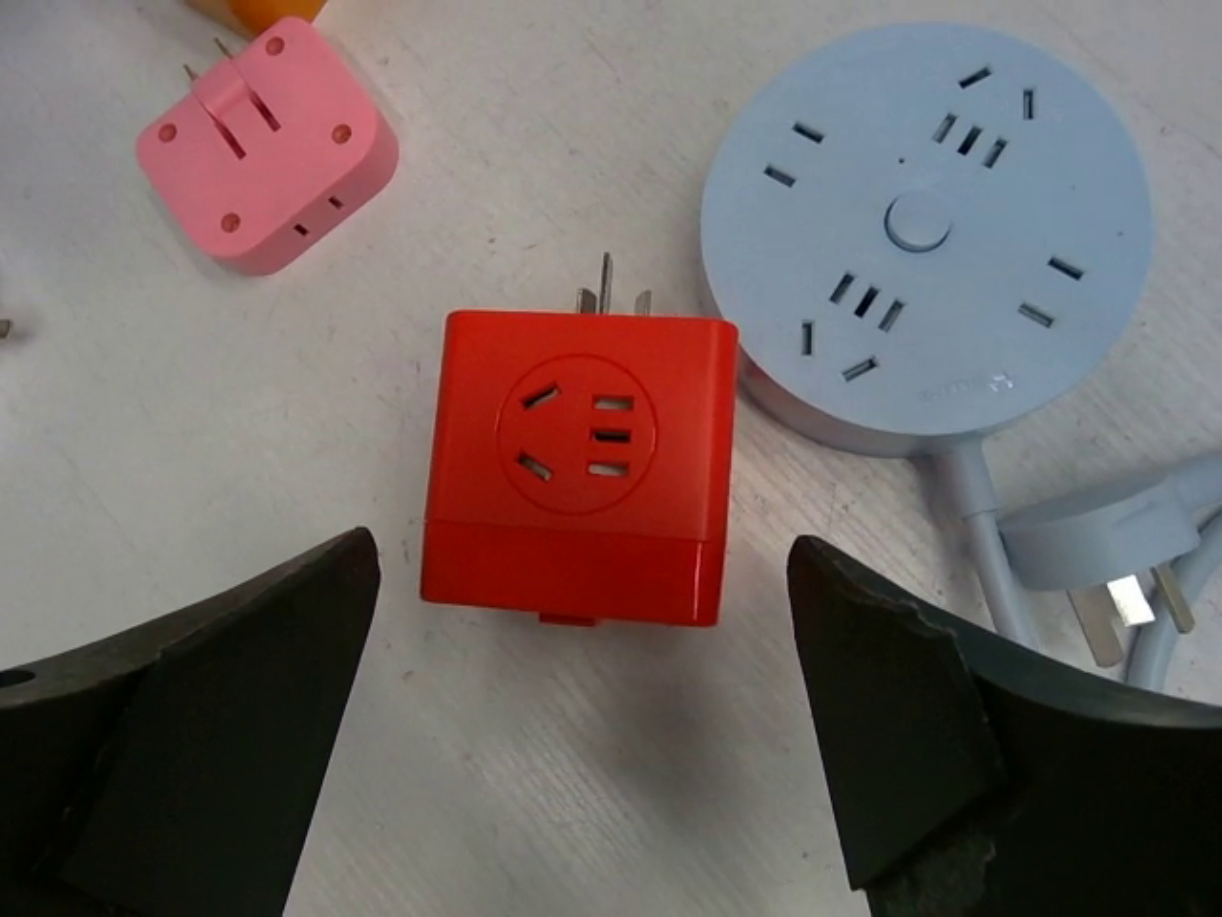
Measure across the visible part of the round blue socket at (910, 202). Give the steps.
Physical size ≈ 9.9 cm
Endpoints: (836, 42), (1011, 421)
Apparent size = √((1011 - 836)² + (421 - 42)²) = 417 px
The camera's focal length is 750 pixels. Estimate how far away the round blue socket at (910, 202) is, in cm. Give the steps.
Depth = focal length × physical size / apparent size = 750 × 9.9 / 417 = 17.8 cm
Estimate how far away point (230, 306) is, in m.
0.223
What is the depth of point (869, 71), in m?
0.176
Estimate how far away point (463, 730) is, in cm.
19.8
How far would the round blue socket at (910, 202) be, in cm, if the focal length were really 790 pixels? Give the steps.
Depth = focal length × physical size / apparent size = 790 × 9.9 / 417 = 18.8 cm
